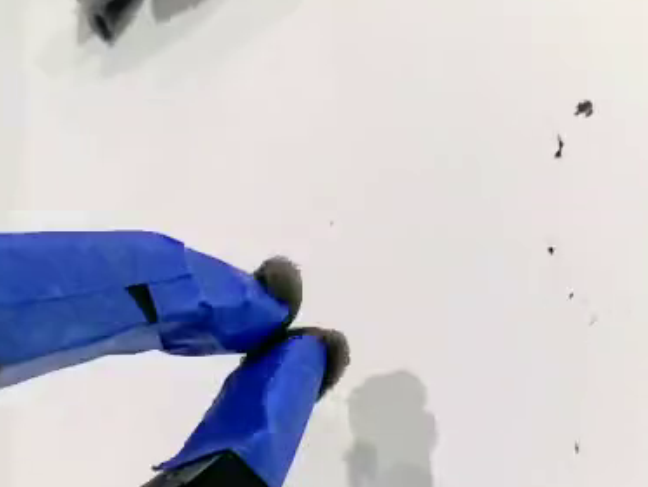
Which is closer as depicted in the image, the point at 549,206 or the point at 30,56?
the point at 549,206

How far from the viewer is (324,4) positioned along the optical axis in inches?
7.98

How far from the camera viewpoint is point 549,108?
14.4 cm

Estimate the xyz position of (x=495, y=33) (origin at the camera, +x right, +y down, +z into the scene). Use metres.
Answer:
(0.035, -0.042, 0.158)

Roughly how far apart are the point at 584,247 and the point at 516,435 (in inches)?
1.34

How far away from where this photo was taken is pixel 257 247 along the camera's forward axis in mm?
193

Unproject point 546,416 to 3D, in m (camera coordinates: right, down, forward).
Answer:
(0.037, 0.029, 0.128)

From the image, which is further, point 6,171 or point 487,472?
point 6,171

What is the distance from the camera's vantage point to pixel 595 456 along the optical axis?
0.395 ft

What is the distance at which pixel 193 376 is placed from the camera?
0.619 ft

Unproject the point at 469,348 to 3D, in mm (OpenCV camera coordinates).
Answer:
(27, 19, 143)

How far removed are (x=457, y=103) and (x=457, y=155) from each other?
0.039ft

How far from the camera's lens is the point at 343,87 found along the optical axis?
189 mm

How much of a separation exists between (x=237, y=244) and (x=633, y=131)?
4.06 inches

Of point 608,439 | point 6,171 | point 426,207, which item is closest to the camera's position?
point 608,439

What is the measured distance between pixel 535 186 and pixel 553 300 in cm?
2.2

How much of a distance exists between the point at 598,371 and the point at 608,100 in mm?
48

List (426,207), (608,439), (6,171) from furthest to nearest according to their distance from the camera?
1. (6,171)
2. (426,207)
3. (608,439)

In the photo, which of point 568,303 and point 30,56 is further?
point 30,56

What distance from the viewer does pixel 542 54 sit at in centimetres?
14.9

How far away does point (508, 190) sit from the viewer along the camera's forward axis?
146mm

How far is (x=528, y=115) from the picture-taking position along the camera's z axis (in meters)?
0.147
